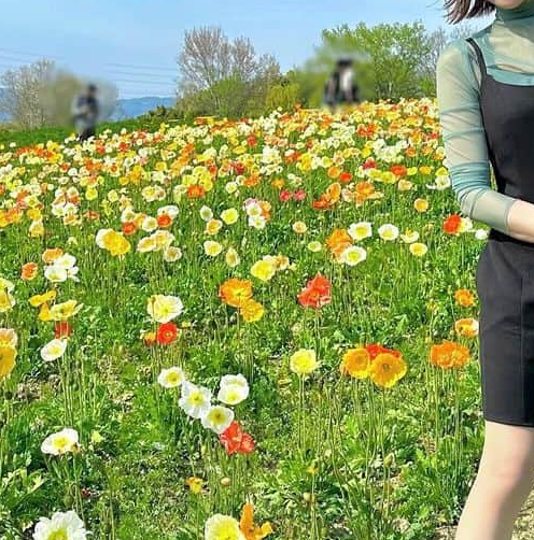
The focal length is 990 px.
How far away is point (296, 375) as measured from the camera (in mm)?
4470

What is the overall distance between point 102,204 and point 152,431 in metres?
3.55

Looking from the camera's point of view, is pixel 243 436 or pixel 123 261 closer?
pixel 243 436

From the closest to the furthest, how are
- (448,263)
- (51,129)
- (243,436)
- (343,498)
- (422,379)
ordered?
(243,436)
(343,498)
(422,379)
(448,263)
(51,129)

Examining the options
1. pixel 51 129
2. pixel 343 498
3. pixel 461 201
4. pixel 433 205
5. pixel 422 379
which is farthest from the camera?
pixel 51 129

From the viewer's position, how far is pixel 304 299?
150 inches

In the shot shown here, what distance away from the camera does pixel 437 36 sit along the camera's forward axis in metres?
34.6

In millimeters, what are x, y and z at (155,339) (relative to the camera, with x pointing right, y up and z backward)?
(-446, -276, -3937)

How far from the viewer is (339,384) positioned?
14.0 feet

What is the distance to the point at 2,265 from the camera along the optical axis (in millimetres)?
6325

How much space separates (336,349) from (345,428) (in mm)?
866

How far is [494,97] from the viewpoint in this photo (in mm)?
2148

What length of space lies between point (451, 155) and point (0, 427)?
2.41 meters

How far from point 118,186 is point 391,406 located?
14.8 ft

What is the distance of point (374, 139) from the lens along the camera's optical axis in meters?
8.35

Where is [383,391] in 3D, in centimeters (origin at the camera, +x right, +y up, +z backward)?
(48, -50, -410)

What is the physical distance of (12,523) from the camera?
339 centimetres

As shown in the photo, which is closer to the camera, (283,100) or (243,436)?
(243,436)

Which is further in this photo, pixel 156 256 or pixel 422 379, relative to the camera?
pixel 156 256

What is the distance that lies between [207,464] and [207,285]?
76.7 inches

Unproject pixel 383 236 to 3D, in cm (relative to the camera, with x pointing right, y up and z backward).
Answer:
(63, 18, -533)

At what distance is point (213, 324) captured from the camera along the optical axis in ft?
17.2

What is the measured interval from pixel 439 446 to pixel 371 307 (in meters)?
1.62
